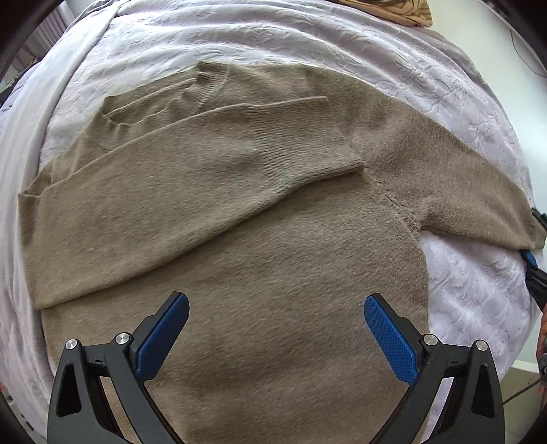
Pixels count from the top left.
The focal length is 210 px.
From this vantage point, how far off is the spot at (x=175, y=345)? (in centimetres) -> about 12.5 cm
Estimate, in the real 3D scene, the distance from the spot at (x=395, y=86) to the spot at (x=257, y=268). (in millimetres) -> about 252 mm
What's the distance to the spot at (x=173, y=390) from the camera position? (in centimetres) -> about 11.5 cm
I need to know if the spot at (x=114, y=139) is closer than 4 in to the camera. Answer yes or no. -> no
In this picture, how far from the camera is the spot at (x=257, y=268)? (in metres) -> about 0.140 m
